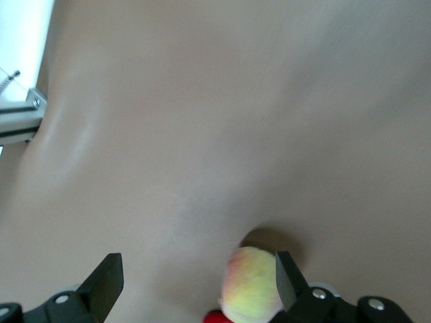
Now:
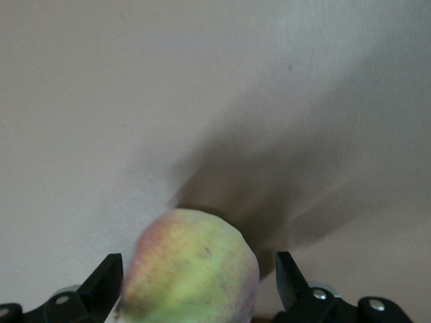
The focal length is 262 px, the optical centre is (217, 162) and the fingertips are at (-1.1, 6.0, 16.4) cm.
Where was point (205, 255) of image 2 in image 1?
[261, 274]
